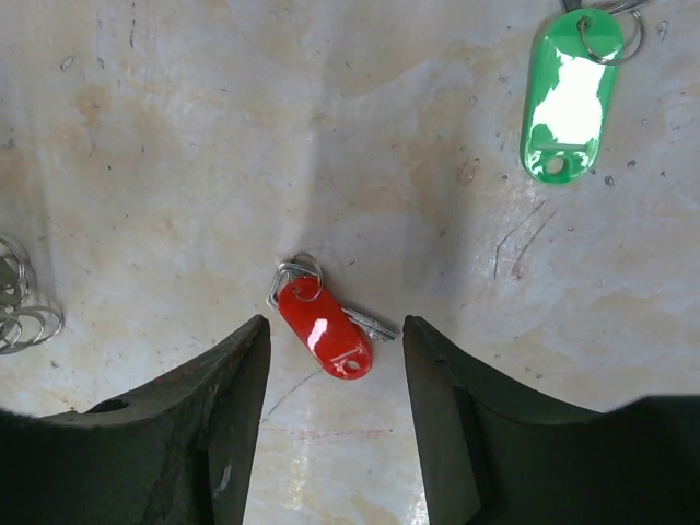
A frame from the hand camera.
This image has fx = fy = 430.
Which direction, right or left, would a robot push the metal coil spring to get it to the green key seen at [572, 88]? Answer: right
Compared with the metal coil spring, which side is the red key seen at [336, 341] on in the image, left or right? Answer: right
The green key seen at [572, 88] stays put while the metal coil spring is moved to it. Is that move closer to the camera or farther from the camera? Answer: closer
